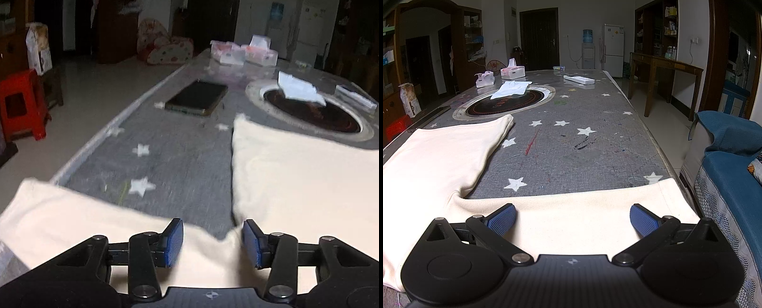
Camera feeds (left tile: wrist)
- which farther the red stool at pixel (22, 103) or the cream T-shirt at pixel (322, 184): The red stool
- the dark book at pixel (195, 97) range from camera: 41.8 cm
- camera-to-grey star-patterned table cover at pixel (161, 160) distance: 26.8 cm
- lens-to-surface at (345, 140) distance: 35.2 cm
